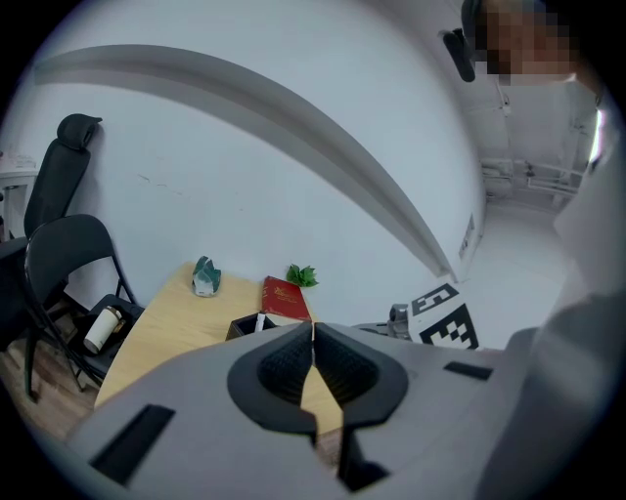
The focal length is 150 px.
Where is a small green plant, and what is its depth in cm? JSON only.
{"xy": [298, 276], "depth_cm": 74.1}
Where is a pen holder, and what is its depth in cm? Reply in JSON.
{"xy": [238, 325], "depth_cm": 27.0}
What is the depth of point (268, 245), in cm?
66.5
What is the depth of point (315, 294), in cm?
86.0
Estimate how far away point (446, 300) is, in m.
0.11
